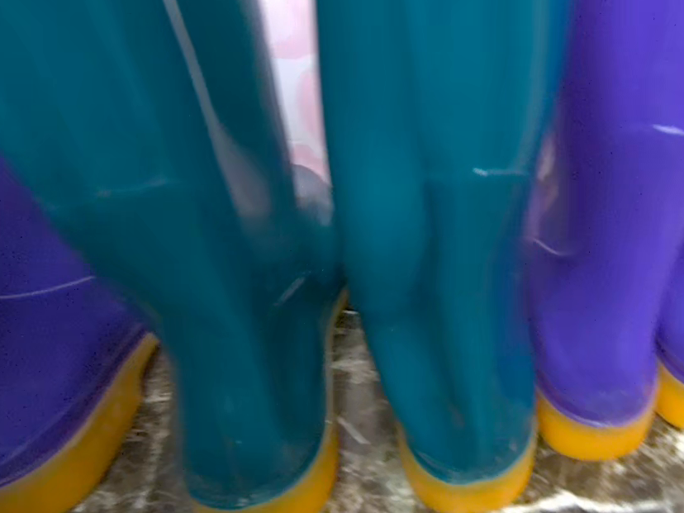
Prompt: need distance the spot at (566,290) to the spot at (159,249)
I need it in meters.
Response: The distance is about 0.132 m.

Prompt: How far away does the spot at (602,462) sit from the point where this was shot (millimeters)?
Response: 229 mm.

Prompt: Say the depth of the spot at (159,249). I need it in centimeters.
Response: It's roughly 14.9 cm from the lens.

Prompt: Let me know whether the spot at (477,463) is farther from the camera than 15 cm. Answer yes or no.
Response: yes

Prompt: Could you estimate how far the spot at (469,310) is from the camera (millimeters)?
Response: Approximately 162 mm.

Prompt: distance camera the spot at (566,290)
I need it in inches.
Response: Looks like 7.5 in.

